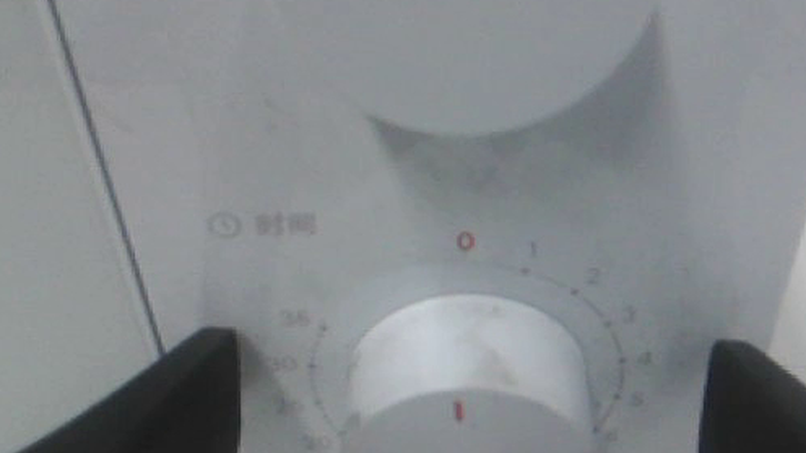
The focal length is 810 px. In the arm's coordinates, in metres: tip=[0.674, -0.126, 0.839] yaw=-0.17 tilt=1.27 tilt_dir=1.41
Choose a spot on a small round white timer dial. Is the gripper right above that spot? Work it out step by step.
Small round white timer dial: pixel (460, 413)
Where the gripper would land: (480, 391)
Offset right in the picture ≈ -0.003 m
Offset up in the picture ≈ -0.011 m
Picture right, in the arm's axes = (cos(yaw), sin(yaw)) = (cos(-0.17), sin(-0.17)) = (0.986, -0.169)
Picture up, in the arm's axes = (-sin(yaw), cos(yaw)) = (0.169, 0.986)
Move = offset right * picture right + offset up * picture up = -0.003 * (0.986, -0.169) + (-0.011) * (0.169, 0.986) = (-0.005, -0.010) m
Goal = tip + move = (0.674, -0.126) + (-0.005, -0.010) = (0.669, -0.136) m
Distance to move = sqrt((-0.005)^2 + (-0.010)^2) = 0.011 m
Lined up (within 0.02 m)? 0.011 < 0.02, so yes
